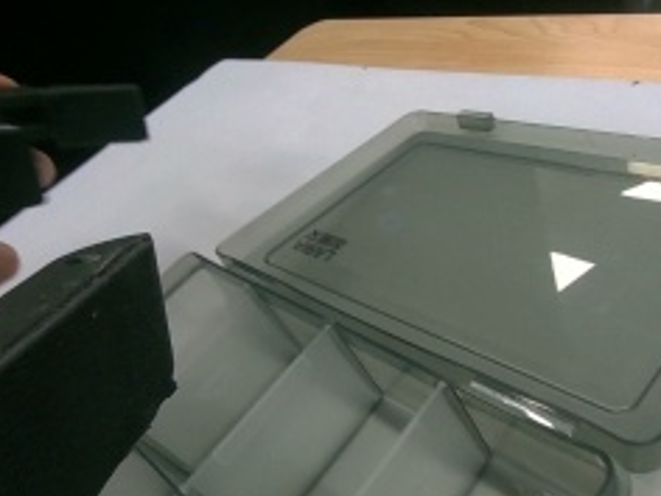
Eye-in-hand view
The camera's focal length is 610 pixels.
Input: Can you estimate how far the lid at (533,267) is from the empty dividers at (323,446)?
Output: 10.1 cm.
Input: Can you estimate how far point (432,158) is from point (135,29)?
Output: 72.6 cm.
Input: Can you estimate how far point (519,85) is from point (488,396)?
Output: 22.7 cm.
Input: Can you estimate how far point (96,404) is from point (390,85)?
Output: 34.6 cm.
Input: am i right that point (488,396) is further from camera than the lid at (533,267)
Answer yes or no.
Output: No.
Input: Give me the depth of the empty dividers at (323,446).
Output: 20.0 cm.
